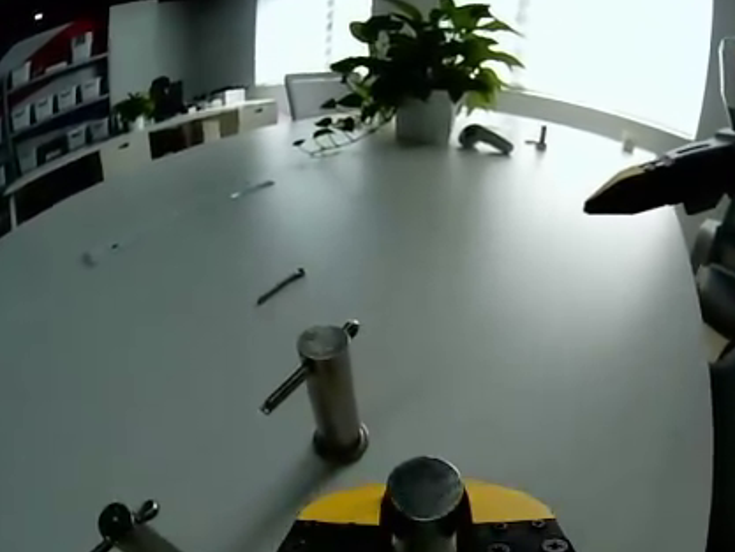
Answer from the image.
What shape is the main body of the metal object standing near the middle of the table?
It is an upright cylinder with a flat round top and a slightly wider base.

What depth does the camera see the spot at pixel (420, 531) at? Roughly is fine. Reply in plain English.
Its depth is about 3 inches.

which one is more distant the metal pin seen at (425, 499) or the spot at pixel (200, 314)
Reply in plain English.
The spot at pixel (200, 314), by depth.

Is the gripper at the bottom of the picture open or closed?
I can't tell for certain, because only part of the black and yellow gripper shows, with a metal cylinder right at it.

Is the distance from the camera to the spot at pixel (152, 117) greater than the distance to the spot at pixel (416, 477)?
yes

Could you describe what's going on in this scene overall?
A robot's wrist camera looks across a large pale table with several metal parts on it, some standing and some lying flat. A leafy potted plant sits at the far end in front of bright windows, and shelves holding white containers are in the background on the left. Part of another black and yellow device reaches in from the right.

